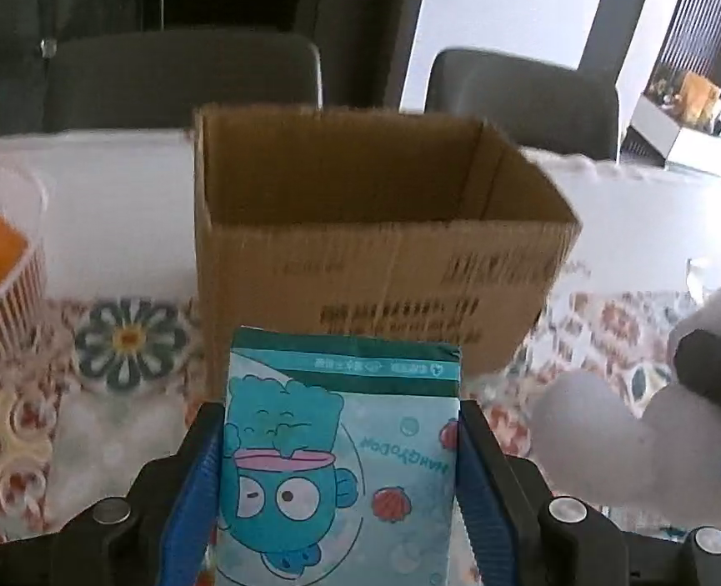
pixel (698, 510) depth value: 5 in
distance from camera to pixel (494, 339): 15 in
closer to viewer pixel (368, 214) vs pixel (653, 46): pixel (368, 214)
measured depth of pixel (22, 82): 51 in
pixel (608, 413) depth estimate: 5 in
